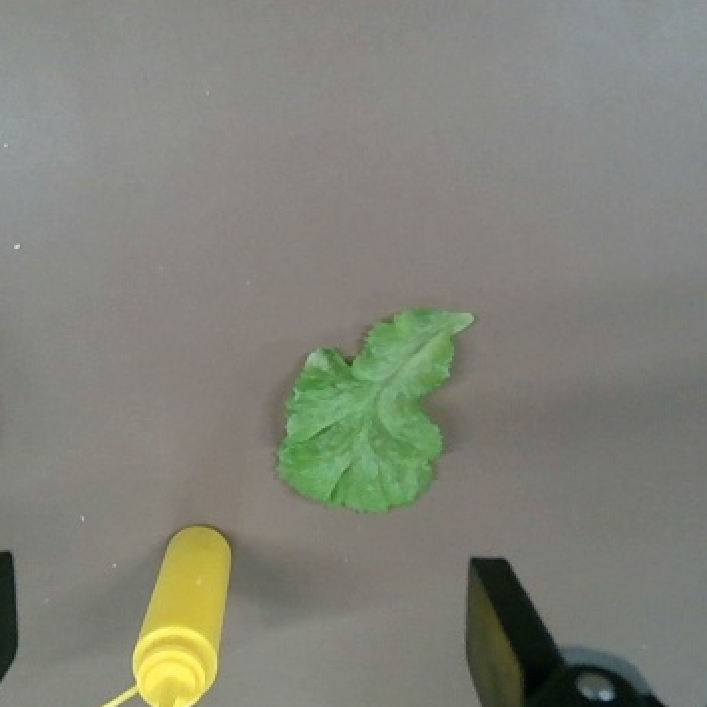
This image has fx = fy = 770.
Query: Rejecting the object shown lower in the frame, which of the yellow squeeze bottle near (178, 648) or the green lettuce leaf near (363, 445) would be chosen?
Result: the green lettuce leaf
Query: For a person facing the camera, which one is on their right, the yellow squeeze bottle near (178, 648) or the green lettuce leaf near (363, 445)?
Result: the yellow squeeze bottle
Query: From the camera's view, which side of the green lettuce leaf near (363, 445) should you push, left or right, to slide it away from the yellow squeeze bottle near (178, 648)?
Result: left
